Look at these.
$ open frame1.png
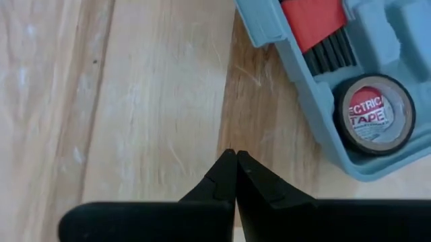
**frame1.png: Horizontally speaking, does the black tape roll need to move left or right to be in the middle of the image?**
Left

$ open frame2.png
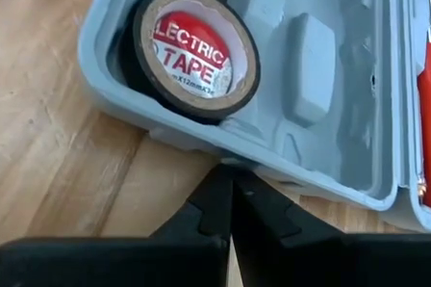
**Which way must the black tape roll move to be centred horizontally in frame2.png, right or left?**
Right

